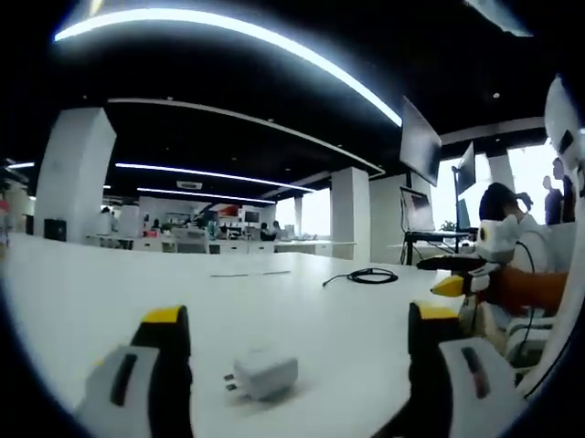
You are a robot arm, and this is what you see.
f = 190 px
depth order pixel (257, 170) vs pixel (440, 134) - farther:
pixel (257, 170)
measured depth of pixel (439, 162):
104 cm
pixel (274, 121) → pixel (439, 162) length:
258 cm
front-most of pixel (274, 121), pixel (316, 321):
pixel (316, 321)
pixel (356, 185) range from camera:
470 cm
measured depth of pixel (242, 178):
514 cm
